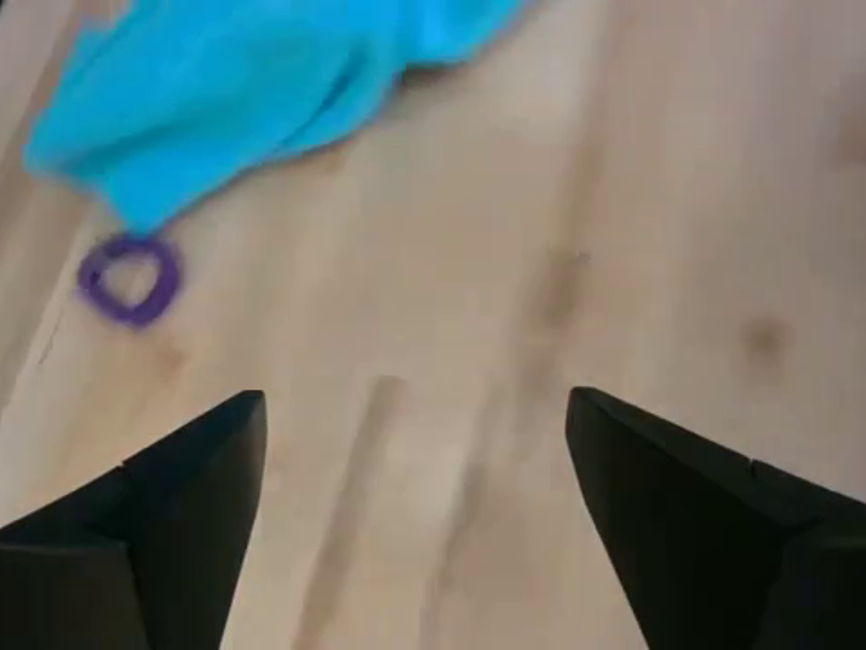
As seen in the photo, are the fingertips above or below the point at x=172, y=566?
Above
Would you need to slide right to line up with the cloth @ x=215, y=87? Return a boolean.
False
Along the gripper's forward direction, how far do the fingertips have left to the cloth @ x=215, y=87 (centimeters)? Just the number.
16.4
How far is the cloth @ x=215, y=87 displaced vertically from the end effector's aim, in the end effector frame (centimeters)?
6.1 up
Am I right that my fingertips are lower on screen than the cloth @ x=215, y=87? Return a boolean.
True
